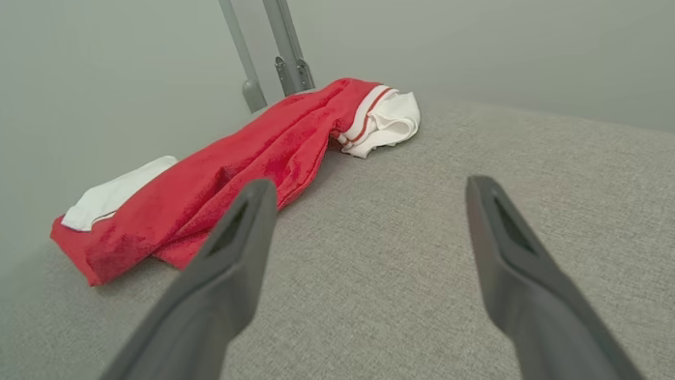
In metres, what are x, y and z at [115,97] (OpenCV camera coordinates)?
(-0.383, -0.160, 0.816)

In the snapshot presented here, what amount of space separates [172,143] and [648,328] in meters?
0.853

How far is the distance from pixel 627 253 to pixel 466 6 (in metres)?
0.579

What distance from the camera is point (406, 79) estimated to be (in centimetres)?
91.2

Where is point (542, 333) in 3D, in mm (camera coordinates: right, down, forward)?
(32, 23, 76)

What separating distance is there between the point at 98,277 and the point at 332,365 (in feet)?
0.662

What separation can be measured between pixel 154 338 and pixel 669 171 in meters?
0.363

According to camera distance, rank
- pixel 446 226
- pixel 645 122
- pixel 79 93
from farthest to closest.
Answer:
pixel 79 93, pixel 645 122, pixel 446 226

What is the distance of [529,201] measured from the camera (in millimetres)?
323

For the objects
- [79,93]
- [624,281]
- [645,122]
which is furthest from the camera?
[79,93]

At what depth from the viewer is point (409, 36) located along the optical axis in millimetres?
851

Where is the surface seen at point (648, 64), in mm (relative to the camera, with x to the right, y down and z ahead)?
(415, -167, 607)

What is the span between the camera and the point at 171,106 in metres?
0.903

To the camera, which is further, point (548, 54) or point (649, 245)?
point (548, 54)

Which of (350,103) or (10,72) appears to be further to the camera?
(10,72)

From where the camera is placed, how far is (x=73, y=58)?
29.51 inches

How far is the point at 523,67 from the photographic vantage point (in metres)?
0.733

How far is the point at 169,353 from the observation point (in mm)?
69

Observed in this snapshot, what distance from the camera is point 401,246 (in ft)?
1.046

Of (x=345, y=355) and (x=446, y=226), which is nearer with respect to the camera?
(x=345, y=355)

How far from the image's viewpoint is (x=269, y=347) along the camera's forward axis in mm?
286

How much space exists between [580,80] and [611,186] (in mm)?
435

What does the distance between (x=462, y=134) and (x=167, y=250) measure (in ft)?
0.868
